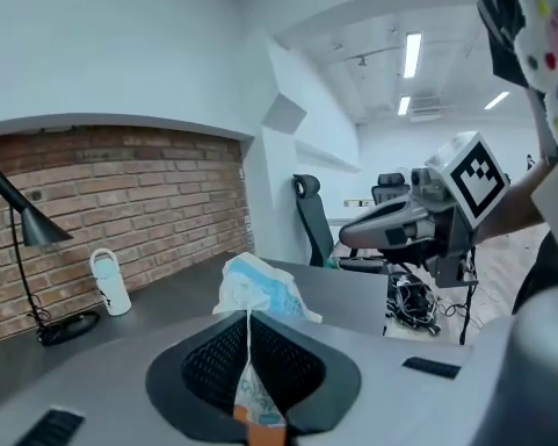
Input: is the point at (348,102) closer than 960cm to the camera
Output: Yes
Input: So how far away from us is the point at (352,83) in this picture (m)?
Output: Around 3.321m
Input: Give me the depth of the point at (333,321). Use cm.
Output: Around 39.5cm
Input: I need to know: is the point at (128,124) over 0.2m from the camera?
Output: Yes
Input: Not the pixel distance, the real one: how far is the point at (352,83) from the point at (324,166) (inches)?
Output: Around 99.3in
